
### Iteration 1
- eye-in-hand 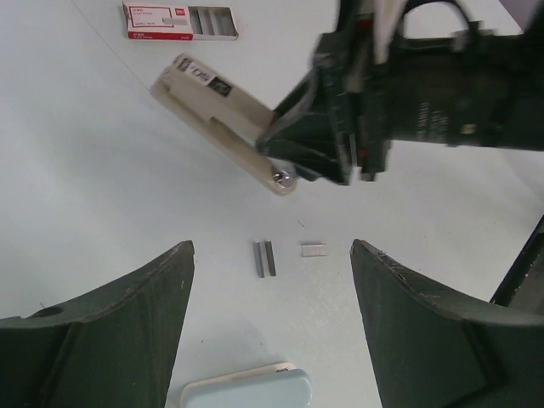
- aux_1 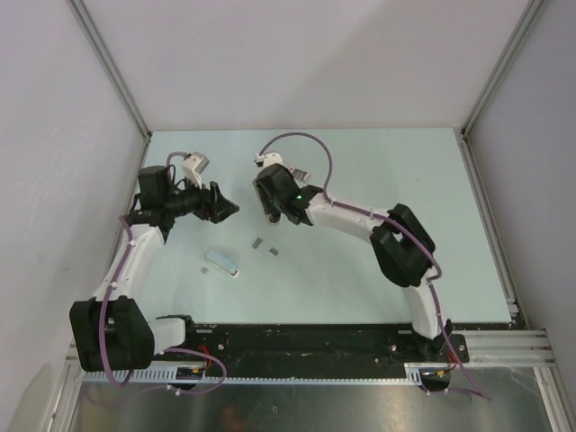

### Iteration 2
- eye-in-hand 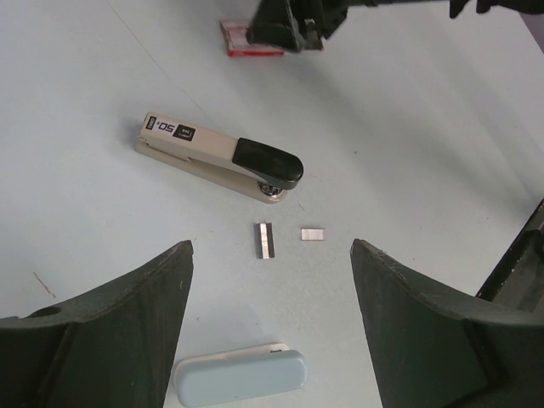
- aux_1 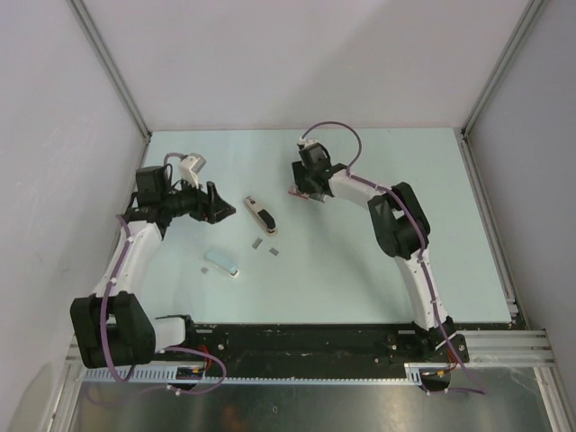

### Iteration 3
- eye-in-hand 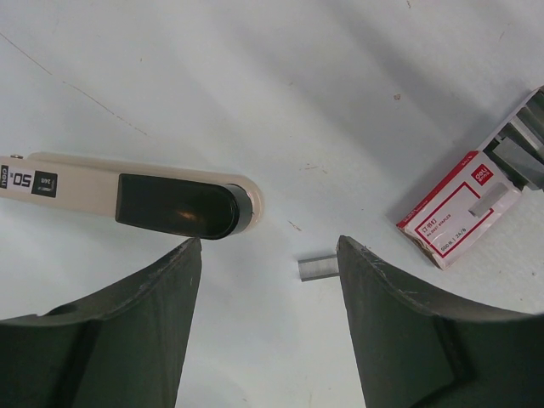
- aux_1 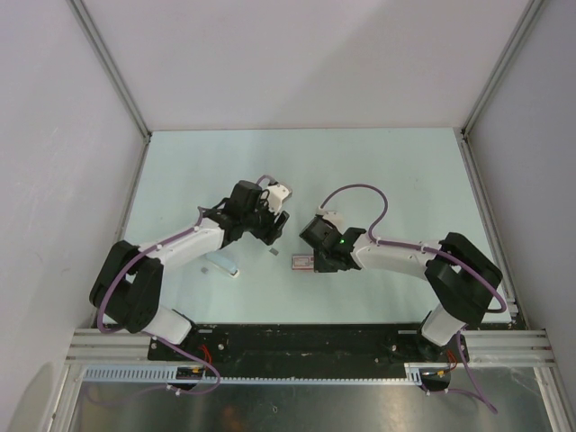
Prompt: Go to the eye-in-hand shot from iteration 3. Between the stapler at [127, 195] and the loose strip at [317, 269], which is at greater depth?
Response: I think the loose strip.

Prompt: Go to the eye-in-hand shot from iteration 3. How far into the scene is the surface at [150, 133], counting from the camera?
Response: 21.7 cm or so.

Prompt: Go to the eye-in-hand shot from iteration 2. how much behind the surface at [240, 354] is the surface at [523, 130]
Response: Looks like 26.6 cm.

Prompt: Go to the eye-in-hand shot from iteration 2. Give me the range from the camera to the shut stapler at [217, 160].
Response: 28.9 cm, roughly.

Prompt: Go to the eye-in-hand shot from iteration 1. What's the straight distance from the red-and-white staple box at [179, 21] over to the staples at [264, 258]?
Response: Looks like 27.6 cm.

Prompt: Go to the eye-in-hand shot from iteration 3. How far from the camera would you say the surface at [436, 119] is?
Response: The camera is 21.4 cm from the surface at [436, 119].

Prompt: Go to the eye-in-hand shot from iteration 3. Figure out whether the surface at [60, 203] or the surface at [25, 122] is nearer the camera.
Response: The surface at [60, 203] is nearer the lens.

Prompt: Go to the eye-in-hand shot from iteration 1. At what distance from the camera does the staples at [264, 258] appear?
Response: Close to 33.8 cm.

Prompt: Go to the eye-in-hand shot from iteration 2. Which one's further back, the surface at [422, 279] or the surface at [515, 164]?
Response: The surface at [515, 164] is the farther one.

